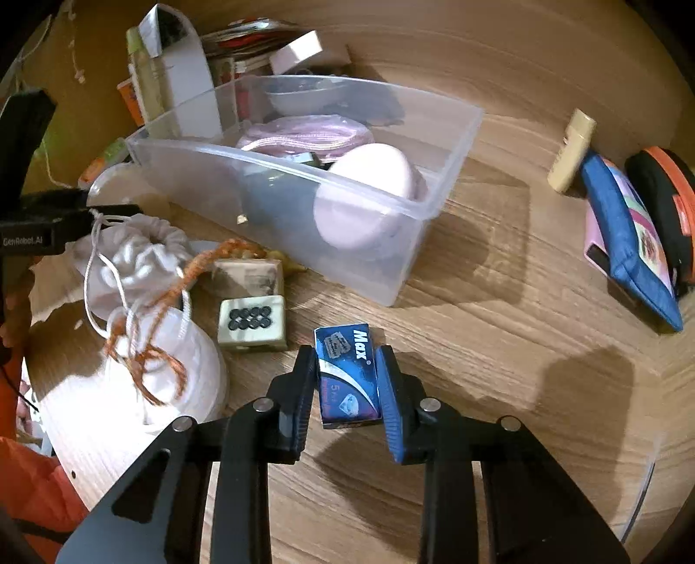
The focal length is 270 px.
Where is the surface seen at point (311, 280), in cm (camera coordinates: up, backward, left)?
(0.5, -15.6, 1.9)

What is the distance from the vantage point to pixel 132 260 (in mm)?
105

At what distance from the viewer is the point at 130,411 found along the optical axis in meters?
0.083

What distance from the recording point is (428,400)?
78 millimetres

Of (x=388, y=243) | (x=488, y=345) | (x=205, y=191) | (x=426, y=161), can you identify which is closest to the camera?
(x=388, y=243)

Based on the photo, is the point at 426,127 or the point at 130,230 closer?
the point at 130,230

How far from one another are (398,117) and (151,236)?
0.691 feet

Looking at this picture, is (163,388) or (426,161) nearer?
(163,388)

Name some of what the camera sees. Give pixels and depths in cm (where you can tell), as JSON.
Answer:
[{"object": "pink round case", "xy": [365, 195], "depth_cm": 8.6}, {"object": "orange-black case", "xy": [669, 204]}, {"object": "bin", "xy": [435, 208], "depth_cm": 8.1}, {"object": "blue pouch", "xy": [630, 234]}, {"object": "white drawstring pouch", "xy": [139, 260], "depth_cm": 10.6}, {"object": "cream tube", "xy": [571, 150]}]

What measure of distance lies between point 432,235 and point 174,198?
21.7 cm

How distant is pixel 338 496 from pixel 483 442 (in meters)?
0.070

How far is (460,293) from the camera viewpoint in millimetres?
149

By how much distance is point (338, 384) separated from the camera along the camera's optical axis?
0.109 metres

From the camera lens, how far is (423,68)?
226 mm

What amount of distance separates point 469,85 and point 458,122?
12.3 centimetres

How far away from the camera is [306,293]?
15.1cm

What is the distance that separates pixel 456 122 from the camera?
0.172 metres

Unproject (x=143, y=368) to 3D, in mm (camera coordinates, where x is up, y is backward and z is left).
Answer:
(-33, -85, 83)
